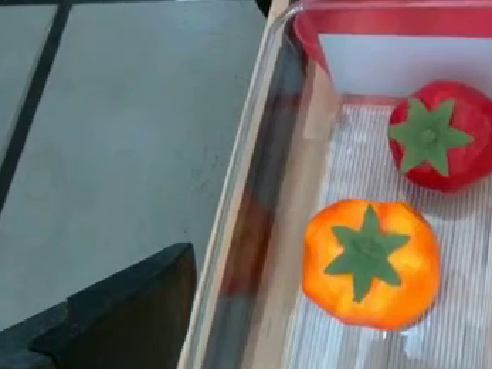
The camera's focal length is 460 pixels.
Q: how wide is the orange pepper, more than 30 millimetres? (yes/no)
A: yes
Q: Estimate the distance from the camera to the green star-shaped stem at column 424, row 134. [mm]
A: 256
